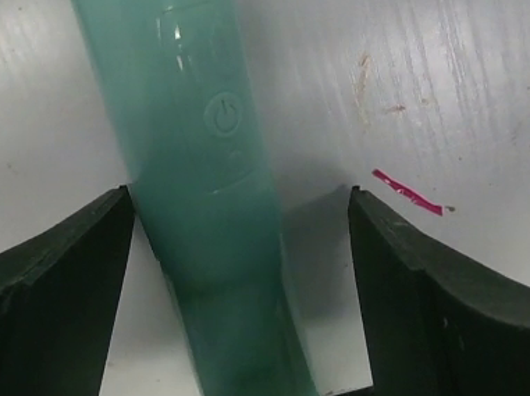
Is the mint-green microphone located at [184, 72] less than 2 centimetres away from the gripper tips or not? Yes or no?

No

